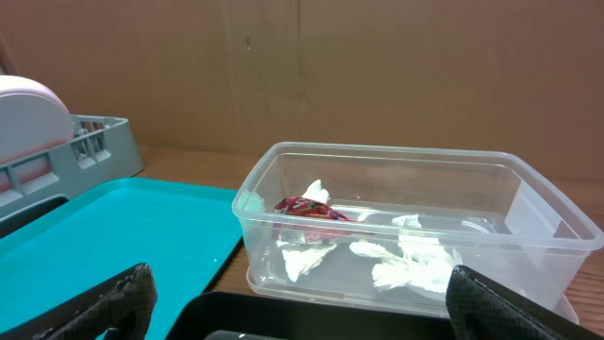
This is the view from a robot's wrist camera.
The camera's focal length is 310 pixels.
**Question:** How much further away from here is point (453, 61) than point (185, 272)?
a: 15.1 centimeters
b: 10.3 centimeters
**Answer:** a

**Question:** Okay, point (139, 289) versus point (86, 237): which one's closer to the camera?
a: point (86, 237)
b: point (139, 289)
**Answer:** b

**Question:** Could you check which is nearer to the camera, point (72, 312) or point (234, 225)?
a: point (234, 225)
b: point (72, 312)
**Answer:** b

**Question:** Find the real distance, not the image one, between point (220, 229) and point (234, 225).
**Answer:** 2.0 centimeters

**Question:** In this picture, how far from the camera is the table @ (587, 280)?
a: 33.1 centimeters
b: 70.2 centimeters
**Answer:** a

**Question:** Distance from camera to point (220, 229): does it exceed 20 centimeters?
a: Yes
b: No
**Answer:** a

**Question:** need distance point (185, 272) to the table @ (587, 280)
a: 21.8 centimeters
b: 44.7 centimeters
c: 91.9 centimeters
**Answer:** b

